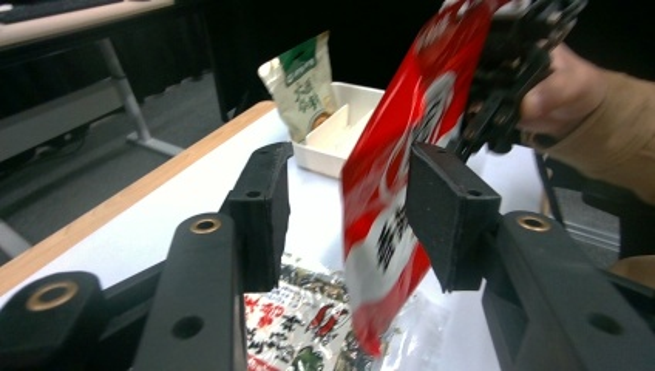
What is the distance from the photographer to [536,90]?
0.794ft

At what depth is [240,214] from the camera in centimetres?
8.1

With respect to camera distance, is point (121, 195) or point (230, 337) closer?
point (230, 337)

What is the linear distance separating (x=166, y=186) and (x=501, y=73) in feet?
1.542

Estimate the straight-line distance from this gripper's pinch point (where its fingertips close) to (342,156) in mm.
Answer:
360

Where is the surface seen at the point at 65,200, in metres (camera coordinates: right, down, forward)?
(-1.234, 0.067, 1.566)

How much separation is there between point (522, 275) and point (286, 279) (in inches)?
12.38

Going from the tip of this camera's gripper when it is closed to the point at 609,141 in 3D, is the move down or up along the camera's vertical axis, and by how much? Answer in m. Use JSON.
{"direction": "up", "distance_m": 0.034}

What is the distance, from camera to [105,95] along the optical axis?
170.3 cm

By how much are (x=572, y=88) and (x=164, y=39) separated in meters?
2.703

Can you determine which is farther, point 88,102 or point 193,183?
point 88,102

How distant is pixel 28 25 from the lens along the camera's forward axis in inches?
41.30

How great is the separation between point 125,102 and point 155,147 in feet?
0.881

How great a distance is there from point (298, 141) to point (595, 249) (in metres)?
1.271

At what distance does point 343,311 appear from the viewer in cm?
32.6

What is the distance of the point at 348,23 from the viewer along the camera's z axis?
107.2cm

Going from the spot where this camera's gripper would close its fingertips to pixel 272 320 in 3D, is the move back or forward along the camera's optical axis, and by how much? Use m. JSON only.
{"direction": "forward", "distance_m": 0.211}

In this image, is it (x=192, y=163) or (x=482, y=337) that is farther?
(x=192, y=163)

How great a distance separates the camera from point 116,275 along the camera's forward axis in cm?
38.3

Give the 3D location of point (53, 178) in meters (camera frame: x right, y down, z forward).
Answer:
(-1.409, -0.038, 1.708)

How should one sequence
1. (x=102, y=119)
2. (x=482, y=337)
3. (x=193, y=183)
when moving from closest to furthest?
(x=482, y=337)
(x=193, y=183)
(x=102, y=119)

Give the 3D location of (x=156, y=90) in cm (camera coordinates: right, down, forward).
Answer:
(-126.0, -70.5, 246.2)

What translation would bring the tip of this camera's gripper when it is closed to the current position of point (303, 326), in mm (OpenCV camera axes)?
(-27, 136, 205)

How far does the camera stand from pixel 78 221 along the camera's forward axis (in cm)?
48.5

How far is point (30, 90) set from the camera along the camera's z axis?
174.2 centimetres

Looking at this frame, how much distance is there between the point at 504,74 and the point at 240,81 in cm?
155.4

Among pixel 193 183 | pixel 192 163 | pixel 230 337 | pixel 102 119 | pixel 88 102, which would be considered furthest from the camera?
pixel 102 119
